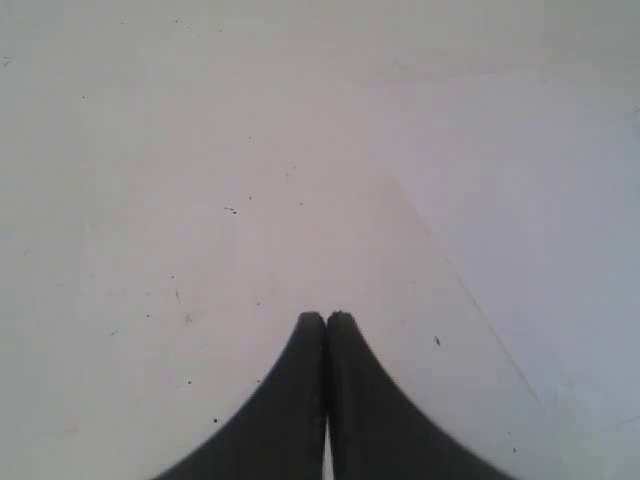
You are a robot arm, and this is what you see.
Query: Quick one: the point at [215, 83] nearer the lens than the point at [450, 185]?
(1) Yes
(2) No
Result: 2
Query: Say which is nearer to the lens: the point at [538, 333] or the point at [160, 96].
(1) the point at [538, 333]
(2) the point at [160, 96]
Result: 1
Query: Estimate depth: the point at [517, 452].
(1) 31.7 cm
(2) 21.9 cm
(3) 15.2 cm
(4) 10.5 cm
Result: 2
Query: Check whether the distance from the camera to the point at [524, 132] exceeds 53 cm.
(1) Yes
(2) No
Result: 2
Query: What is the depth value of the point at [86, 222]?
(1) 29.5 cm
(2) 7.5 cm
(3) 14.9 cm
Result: 1
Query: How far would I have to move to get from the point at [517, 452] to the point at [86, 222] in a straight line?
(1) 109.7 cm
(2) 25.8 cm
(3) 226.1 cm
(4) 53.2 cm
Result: 2
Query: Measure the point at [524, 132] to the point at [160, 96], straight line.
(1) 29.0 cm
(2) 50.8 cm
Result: 1
